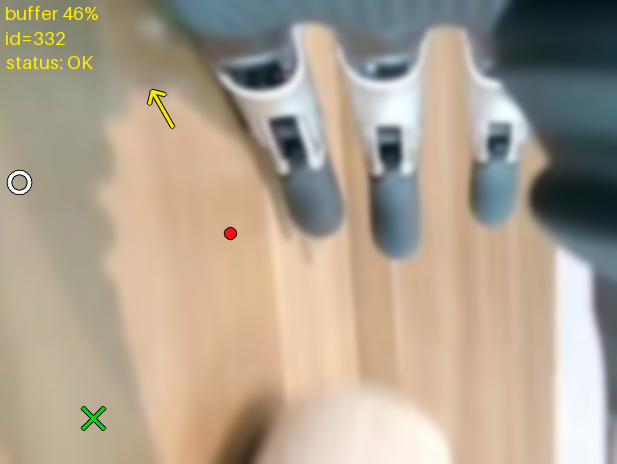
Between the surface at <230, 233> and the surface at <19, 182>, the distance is 4.7 centimeters.
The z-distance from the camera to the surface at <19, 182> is 6.1 centimeters.
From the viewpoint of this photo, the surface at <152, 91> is 8.3 centimeters away.
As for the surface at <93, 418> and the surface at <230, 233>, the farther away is the surface at <230, 233>.
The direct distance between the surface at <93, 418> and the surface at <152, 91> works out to 4.0 centimeters.
